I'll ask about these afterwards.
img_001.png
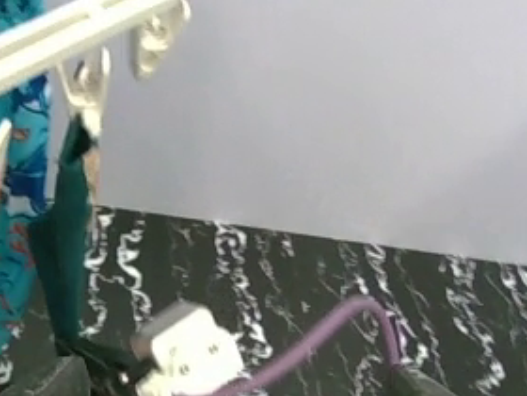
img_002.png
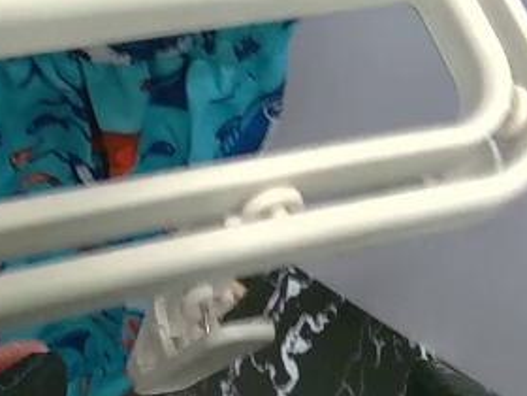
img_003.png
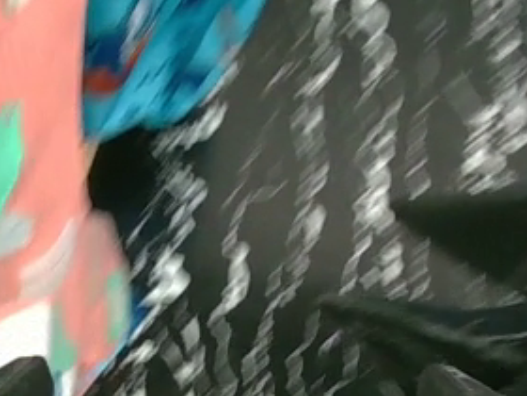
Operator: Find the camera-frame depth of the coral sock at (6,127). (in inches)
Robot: Approximately 8.0 in.
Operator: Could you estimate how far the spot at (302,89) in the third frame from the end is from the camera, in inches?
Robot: It's roughly 33.4 in from the lens.
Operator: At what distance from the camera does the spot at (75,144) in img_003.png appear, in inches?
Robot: Roughly 10.9 in.
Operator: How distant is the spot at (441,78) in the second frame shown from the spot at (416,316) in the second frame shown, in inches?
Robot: Estimated: 10.5 in.
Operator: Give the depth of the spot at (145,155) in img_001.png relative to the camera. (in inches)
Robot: 34.6 in.
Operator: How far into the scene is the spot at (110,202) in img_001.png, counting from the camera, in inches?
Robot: Depth: 36.3 in.
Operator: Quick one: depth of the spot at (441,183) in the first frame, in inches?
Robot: Around 38.7 in.
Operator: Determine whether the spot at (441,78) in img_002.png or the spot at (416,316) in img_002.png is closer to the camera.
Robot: The spot at (441,78) in img_002.png, it seems.
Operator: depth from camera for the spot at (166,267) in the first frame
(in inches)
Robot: About 34.6 in from the camera.
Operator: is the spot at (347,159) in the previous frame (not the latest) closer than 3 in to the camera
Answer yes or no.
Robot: no
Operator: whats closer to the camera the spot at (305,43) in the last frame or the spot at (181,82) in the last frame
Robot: It looks like the spot at (181,82) in the last frame is nearer.
